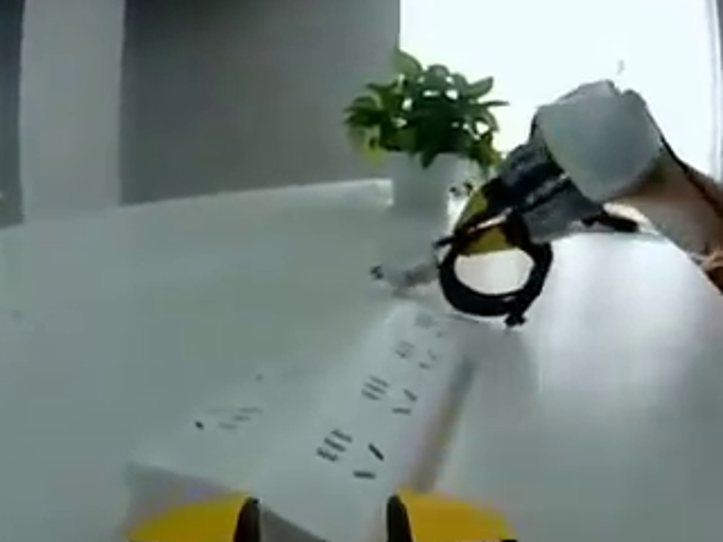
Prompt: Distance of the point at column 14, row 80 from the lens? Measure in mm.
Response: Around 2027 mm.

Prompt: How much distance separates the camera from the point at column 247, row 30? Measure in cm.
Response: The depth is 260.6 cm.

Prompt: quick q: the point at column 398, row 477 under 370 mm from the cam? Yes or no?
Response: yes

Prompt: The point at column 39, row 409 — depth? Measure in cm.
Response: Somewhere near 19.2 cm.

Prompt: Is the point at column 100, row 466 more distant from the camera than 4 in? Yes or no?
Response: yes

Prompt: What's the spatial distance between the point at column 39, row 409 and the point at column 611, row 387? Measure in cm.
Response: Roughly 32.0 cm in a straight line.

